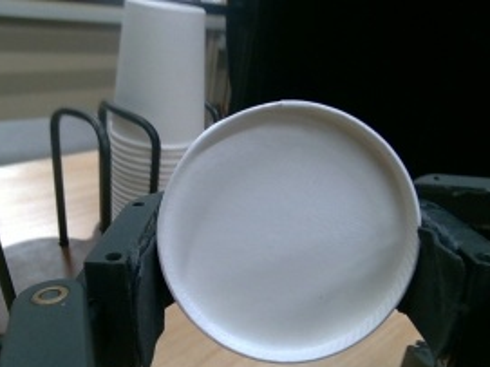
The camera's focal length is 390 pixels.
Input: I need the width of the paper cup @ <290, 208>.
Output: approximately 58 mm
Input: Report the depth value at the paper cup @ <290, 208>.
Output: approximately 91 mm
